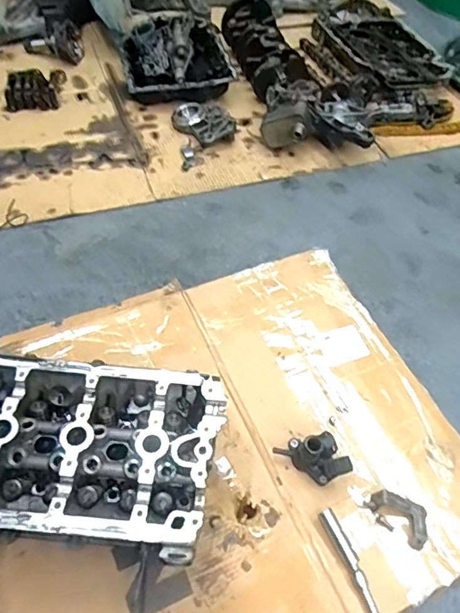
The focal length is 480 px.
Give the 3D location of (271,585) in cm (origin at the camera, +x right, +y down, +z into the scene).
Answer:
(5.2, 35.0, 60.1)

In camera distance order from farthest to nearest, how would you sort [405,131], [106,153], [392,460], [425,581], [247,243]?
[405,131] > [106,153] > [247,243] > [392,460] > [425,581]

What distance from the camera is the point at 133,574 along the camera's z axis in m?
0.602

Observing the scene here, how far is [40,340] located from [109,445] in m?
0.283

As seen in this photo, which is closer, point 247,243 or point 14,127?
point 247,243

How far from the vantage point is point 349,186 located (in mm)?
1110

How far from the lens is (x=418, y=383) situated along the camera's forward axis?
2.545ft

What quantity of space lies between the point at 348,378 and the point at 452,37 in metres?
1.313

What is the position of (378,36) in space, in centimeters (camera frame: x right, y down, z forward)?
(45.0, -81.8, 145.1)

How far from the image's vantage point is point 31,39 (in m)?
1.252

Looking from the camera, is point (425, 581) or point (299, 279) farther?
point (299, 279)

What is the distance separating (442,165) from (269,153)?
1.408 ft

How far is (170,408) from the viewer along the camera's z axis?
0.629 metres

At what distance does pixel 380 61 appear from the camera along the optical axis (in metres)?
1.362

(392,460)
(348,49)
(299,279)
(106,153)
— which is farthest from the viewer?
(348,49)

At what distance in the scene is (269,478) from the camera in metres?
0.688

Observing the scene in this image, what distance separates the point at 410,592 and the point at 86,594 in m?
0.408

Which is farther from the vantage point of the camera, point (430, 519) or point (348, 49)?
point (348, 49)

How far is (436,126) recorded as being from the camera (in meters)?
1.245

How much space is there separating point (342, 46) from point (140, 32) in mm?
564

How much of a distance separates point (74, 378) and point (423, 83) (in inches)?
48.13

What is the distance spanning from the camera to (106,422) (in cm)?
63.3

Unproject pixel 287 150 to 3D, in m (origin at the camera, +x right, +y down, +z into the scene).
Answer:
(0.142, -0.386, 1.181)
